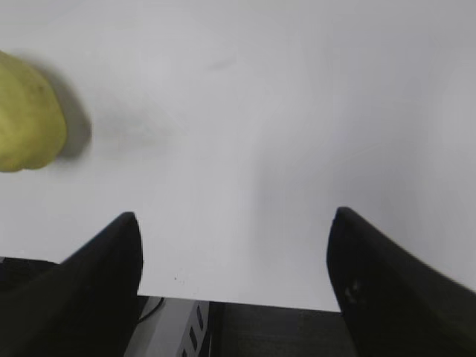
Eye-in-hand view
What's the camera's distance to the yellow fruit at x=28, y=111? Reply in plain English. From the viewpoint of this photo, the yellow fruit at x=28, y=111 is 0.222 m away.
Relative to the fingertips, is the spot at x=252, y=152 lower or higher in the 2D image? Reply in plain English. The spot at x=252, y=152 is higher in the 2D image.
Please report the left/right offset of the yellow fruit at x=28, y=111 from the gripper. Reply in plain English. To line the gripper up with the yellow fruit at x=28, y=111, it needs to move 0.123 m to the left.
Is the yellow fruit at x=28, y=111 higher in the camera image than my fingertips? Yes.
